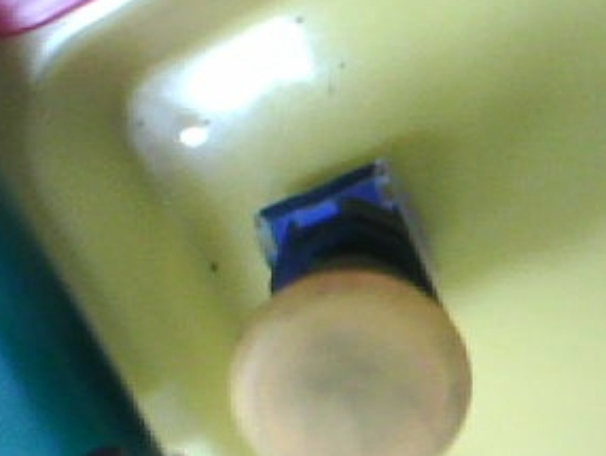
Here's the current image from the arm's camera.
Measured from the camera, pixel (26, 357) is 17.0 centimeters away.
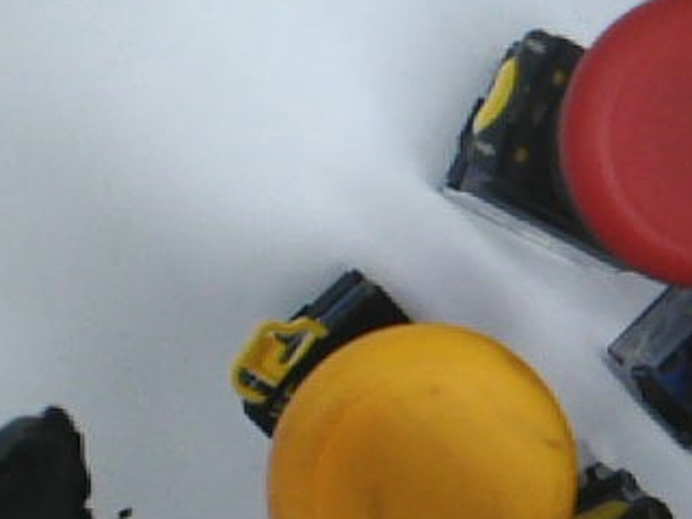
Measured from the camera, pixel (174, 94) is 19.8 centimeters away.
